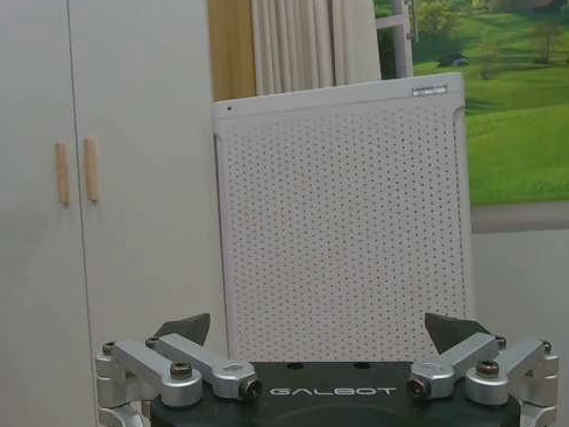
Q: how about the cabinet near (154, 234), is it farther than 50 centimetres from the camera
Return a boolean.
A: true
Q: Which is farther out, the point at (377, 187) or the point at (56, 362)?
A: the point at (56, 362)
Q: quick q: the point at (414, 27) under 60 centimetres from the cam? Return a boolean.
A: false
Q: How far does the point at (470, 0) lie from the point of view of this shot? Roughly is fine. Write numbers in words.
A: one hundred thirty-eight centimetres
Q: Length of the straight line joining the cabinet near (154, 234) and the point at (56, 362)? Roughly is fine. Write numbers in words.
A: forty-eight centimetres
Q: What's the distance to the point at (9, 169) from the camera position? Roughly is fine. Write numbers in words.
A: one hundred twenty-seven centimetres
